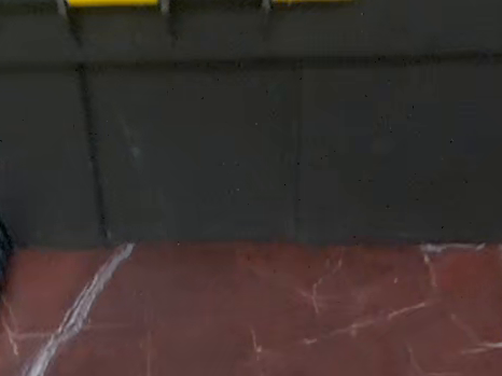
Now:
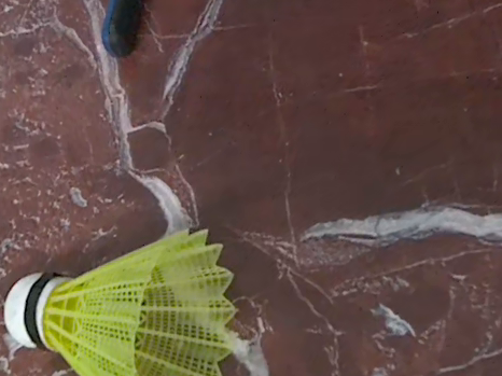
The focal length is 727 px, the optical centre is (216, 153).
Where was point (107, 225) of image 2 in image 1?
out of view
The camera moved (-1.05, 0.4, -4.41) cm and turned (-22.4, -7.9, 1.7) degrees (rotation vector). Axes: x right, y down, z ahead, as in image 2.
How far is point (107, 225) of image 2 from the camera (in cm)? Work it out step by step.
Match in image 1: out of view, so can't triangulate
Depth by eye ~ 29.6 cm
